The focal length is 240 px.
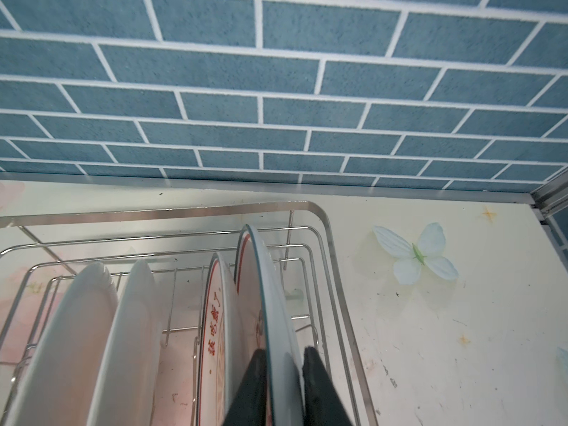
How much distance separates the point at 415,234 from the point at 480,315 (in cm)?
11.7

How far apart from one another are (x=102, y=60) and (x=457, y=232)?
19.00 inches

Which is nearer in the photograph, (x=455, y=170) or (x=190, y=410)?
(x=190, y=410)

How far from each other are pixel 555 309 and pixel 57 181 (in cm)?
72.1

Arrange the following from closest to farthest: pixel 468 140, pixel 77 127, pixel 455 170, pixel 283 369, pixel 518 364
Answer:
pixel 283 369 → pixel 518 364 → pixel 77 127 → pixel 468 140 → pixel 455 170

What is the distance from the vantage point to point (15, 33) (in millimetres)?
227

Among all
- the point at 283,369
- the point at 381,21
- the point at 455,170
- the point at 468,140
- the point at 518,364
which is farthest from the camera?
the point at 455,170

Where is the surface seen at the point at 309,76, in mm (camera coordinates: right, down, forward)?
(27, -135, 259)

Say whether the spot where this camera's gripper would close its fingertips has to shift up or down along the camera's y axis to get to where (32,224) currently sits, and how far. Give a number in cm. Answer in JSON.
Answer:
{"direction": "up", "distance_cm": 4.5}

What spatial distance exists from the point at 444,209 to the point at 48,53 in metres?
0.519

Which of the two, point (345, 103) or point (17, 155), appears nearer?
point (345, 103)

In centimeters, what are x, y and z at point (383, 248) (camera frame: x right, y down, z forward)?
(13.9, 4.7, 33.4)

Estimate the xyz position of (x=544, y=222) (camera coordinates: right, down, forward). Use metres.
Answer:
(0.438, 0.015, 0.407)

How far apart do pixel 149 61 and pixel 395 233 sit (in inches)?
14.06

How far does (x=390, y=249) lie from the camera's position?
334 mm

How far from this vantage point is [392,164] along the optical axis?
14.55 inches

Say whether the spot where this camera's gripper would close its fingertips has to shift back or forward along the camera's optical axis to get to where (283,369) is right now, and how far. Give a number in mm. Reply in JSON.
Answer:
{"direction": "back", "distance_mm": 18}

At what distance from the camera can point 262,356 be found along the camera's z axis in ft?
0.279

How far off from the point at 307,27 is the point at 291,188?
21.0 centimetres

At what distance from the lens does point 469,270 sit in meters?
0.326

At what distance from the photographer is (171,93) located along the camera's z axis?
273mm

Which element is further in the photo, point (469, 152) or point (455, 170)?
point (455, 170)

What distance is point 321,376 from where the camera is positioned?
0.245ft

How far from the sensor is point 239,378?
0.113 meters

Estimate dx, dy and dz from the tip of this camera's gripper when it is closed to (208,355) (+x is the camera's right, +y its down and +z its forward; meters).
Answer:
(-0.056, 0.049, 0.088)

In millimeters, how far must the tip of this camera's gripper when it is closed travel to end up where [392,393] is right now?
232

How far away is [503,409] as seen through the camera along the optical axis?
0.249 meters
